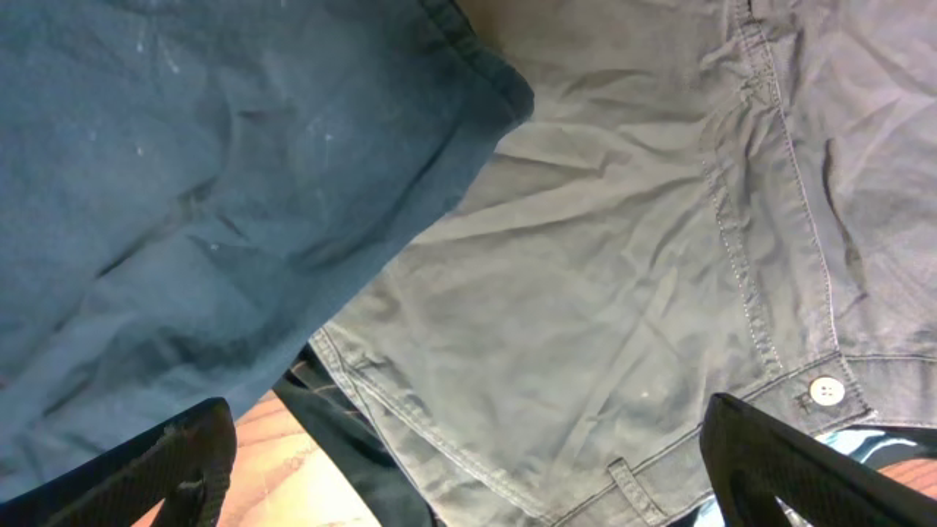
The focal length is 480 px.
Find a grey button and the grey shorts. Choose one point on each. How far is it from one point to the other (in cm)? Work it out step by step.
Grey button: pixel (827, 391), depth ≈ 26.1 cm
Grey shorts: pixel (615, 294), depth ≈ 25.9 cm
Gap in the image plane ≈ 13.1 cm
Depth gap = 26.1 − 25.9 = 0.2 cm
Straight-line distance = √(gap in the image plane² + depth gap²) = √(13.1² + 0.2²) = 13.1 cm
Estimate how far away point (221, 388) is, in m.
0.256
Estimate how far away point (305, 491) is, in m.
0.281
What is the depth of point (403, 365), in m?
0.266
